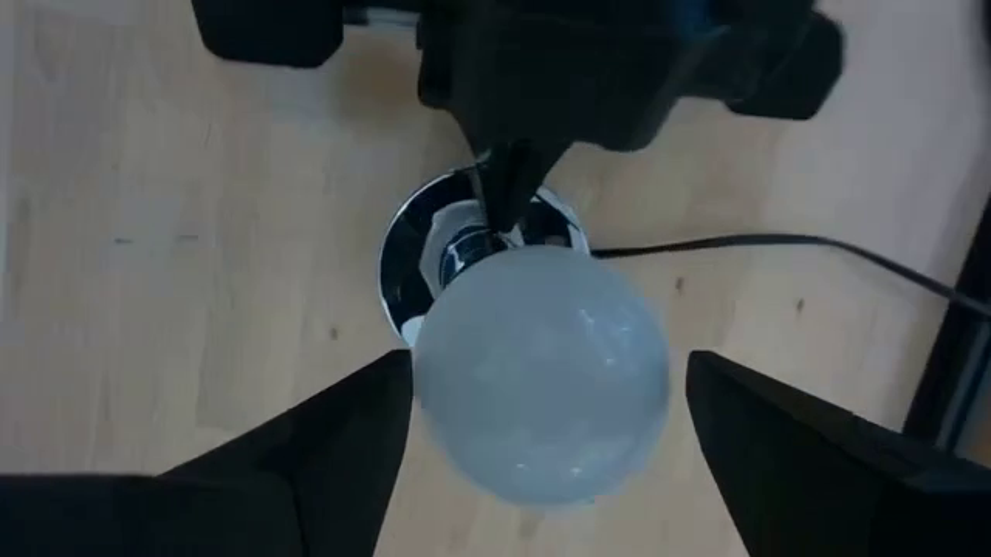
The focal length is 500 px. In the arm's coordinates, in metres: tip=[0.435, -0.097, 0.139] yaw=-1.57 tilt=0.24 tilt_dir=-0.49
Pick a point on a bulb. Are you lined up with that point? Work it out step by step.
Bulb: at (542, 347)
Spot straight below the gripper: (547, 366)
Gap right in the image ≈ -0.002 m
Gap up in the image ≈ 0.006 m
Image right, in the arm's axes = (cos(yaw), sin(yaw)) = (cos(-1.57), sin(-1.57)) = (0.001, -1.000)
Image up, in the arm's axes = (-sin(yaw), cos(yaw)) = (1.000, 0.001)
Move = gap right · image right + gap up · image up = -0.002 · (0.001, -1.000) + 0.006 · (1.000, 0.001) = (0.006, 0.002) m
New position = tip + move = (0.435, -0.097) + (0.006, 0.002) = (0.441, -0.095) m
Distance to move = √(0.006² + 0.002²) = 0.006 m
Lined up (within 0.02 m)? 0.006 < 0.02, so yes
